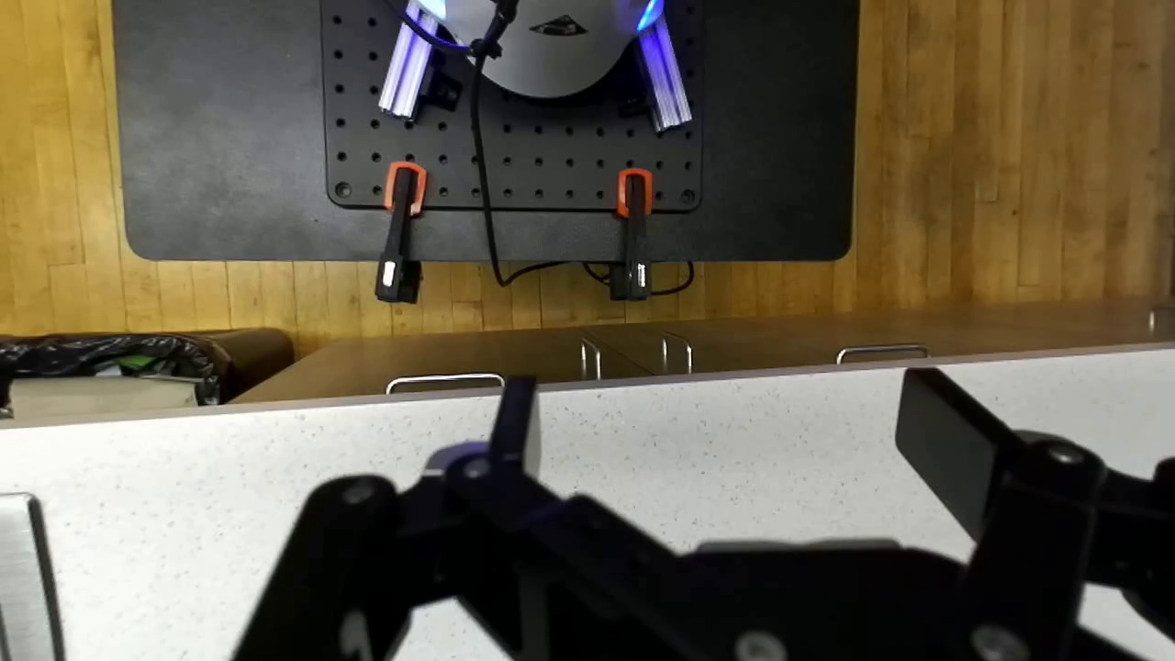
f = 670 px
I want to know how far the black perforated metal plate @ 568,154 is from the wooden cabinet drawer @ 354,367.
Just about 0.506 m.
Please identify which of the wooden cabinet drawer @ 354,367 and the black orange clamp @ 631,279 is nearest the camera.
It looks like the black orange clamp is nearer.
